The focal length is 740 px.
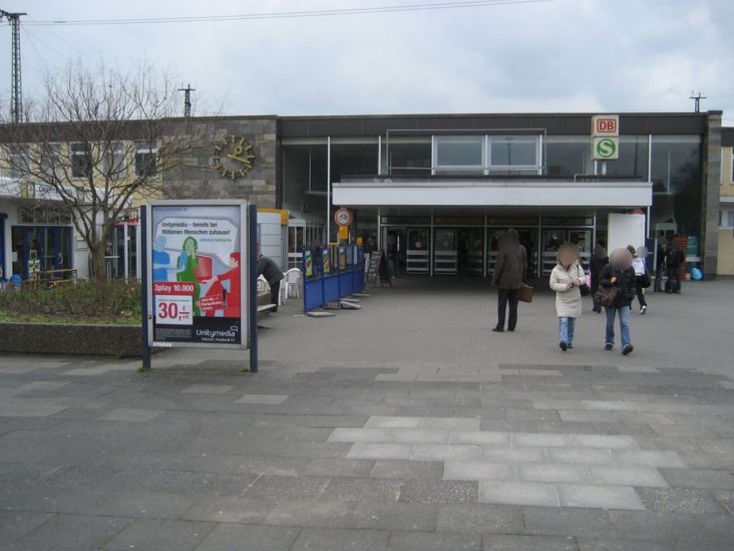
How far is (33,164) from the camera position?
53.0ft

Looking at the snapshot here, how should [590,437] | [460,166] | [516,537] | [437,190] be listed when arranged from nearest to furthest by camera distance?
[516,537]
[590,437]
[437,190]
[460,166]

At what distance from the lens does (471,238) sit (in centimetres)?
3295

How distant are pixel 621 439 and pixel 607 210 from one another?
19943 mm

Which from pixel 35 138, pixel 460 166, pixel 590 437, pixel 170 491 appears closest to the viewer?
pixel 170 491

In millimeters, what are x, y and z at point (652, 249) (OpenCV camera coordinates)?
(9739, -889, 25471)

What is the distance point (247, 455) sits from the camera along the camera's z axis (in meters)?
5.89

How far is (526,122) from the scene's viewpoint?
30.6 metres

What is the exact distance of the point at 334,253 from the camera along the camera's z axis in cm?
1855

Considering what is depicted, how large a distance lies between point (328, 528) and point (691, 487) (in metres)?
2.51

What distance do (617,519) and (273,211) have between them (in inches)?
920

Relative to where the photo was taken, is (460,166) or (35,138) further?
(460,166)

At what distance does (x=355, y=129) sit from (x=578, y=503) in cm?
2809

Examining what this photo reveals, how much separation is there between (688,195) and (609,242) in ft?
37.2

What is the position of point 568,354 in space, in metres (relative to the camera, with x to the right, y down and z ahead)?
(2.93, 1.15, 10.85)

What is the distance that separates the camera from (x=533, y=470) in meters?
5.42

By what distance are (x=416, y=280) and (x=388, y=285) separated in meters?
3.86

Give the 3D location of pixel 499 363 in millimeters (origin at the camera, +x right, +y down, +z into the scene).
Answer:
(1782, 1184, 9981)

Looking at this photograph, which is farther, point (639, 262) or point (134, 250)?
point (134, 250)

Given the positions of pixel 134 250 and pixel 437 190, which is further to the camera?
pixel 134 250

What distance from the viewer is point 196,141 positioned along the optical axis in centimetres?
1784

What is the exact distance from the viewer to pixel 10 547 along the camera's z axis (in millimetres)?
4136

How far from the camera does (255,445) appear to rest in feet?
20.2
